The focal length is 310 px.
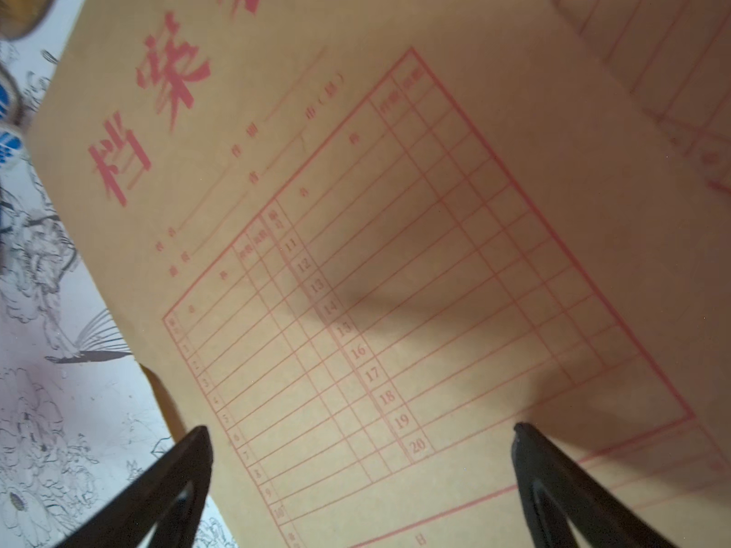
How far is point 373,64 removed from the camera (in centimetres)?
11.3

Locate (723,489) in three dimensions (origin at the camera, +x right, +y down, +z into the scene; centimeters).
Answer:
(11.2, 6.3, 9.9)

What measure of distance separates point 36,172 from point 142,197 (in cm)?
10.4

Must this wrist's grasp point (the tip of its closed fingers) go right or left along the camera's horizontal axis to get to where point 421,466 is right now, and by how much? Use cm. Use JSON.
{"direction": "right", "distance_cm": 2.5}

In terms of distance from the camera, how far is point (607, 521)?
0.06 meters

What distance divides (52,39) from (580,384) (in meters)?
0.31

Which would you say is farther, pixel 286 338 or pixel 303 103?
pixel 286 338

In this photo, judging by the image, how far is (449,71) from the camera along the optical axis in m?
0.10

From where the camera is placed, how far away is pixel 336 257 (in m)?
0.13

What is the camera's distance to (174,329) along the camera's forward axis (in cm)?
17.0

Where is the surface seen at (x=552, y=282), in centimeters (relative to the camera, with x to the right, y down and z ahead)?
(6.4, 0.3, 10.6)

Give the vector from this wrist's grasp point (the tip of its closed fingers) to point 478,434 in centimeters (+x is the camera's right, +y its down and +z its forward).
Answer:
(4.6, 1.0, 2.7)

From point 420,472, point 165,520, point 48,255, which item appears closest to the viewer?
point 165,520

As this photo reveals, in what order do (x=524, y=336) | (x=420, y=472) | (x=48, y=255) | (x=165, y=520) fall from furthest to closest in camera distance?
(x=48, y=255)
(x=420, y=472)
(x=524, y=336)
(x=165, y=520)

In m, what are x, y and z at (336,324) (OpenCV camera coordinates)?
(-0.013, 0.021, 0.136)

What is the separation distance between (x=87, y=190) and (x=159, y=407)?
129 millimetres

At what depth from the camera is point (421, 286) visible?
122 millimetres

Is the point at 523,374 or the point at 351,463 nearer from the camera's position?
the point at 523,374

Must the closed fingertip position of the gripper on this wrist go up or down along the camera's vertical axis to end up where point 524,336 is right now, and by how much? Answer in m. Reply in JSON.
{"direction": "up", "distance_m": 0.028}

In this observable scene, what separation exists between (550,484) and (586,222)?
0.07 m

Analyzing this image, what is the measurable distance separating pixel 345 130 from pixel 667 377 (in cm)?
13.5

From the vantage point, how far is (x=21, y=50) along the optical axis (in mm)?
188

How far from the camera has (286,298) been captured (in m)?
0.14

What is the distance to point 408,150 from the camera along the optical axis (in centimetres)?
11.3

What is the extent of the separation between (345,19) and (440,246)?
3.44 inches

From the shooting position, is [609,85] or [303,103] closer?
[609,85]

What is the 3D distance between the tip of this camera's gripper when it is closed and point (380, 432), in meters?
0.04
